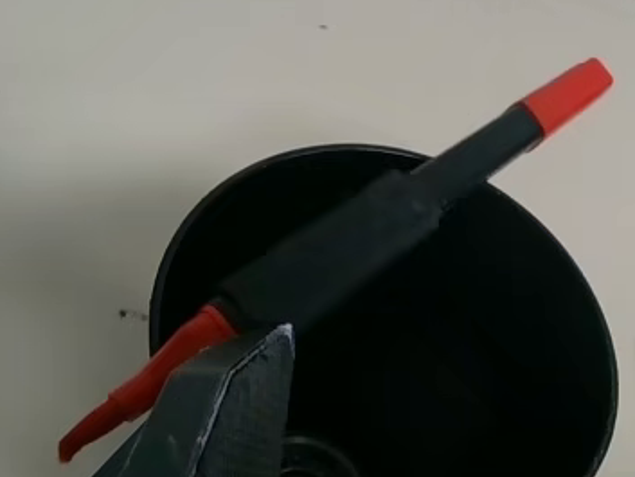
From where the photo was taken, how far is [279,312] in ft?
0.371

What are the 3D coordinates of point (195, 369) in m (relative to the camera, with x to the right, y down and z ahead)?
(-0.013, 0.015, 0.081)

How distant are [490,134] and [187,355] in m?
0.080

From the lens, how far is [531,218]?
153 millimetres

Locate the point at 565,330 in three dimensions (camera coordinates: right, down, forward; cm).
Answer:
(5.4, 2.0, 14.9)

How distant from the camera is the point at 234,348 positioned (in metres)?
0.093

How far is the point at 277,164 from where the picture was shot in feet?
0.484

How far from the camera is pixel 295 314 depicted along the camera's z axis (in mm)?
114

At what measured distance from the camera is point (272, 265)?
11.9cm

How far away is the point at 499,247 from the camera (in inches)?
6.36

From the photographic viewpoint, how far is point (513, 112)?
157 mm

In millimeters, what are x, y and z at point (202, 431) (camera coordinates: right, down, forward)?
(-11, 19, 69)

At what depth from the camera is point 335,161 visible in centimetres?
15.5
